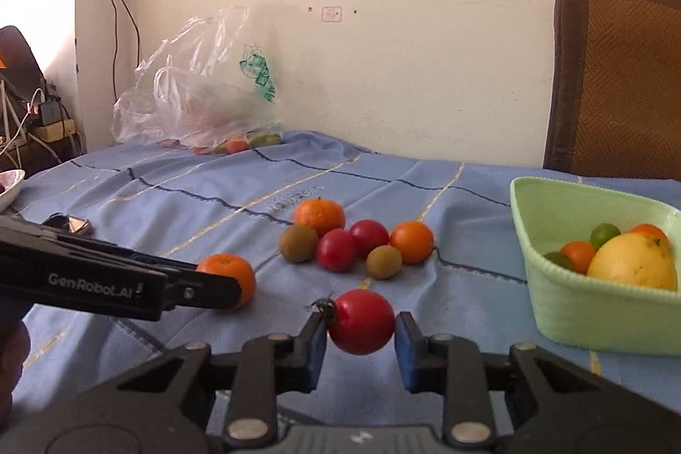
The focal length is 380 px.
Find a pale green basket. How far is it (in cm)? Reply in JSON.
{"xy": [621, 326], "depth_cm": 16.5}
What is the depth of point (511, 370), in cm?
8.4
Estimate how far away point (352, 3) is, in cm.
48.7
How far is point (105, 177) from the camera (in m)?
0.451
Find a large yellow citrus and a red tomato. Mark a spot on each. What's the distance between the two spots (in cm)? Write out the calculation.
Large yellow citrus: at (633, 262), depth ~ 17.5 cm
Red tomato: at (362, 319), depth ~ 13.5 cm
Gap across the image ~ 15.7 cm
Depth gap = 17.5 - 13.5 = 4.0 cm
Total distance = sqrt(gap across the image**2 + depth gap**2) = sqrt(15.7**2 + 4.0**2) = 16.2 cm
